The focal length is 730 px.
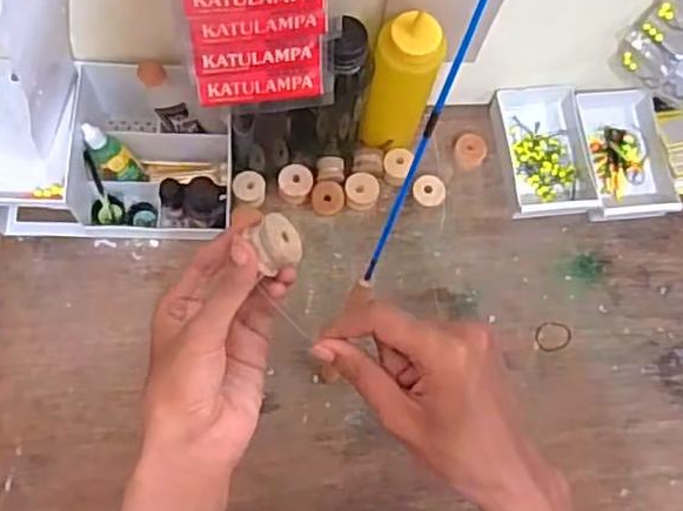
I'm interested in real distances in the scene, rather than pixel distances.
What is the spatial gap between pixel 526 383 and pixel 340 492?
0.212 m

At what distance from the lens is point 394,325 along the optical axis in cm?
37.8

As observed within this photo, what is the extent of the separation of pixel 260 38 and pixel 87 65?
23.4 centimetres

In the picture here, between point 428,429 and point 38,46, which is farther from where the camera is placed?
point 38,46

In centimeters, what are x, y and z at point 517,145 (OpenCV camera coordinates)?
(18.8, -11.8, 78.4)

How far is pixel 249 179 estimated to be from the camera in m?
0.734

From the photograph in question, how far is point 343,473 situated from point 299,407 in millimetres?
74

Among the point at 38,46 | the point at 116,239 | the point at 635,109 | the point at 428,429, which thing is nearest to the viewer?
the point at 428,429

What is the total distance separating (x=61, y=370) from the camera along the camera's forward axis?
677 millimetres

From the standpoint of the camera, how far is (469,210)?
0.772 m

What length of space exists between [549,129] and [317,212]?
0.273 metres

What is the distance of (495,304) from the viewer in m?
0.735

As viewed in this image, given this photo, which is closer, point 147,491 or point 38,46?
point 147,491

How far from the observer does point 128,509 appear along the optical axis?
393 millimetres

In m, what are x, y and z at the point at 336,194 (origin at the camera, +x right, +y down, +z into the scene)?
(-0.005, -0.062, 0.744)

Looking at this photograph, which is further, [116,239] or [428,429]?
[116,239]

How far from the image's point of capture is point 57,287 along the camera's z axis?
0.709 meters

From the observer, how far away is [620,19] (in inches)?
27.10

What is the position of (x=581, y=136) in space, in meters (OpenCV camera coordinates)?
(0.253, -0.125, 0.776)

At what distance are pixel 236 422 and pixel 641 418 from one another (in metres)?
0.463

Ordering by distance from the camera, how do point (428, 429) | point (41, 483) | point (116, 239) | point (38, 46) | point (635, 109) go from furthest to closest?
point (635, 109)
point (116, 239)
point (41, 483)
point (38, 46)
point (428, 429)

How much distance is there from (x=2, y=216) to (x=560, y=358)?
0.567 m

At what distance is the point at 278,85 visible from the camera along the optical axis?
1.936ft
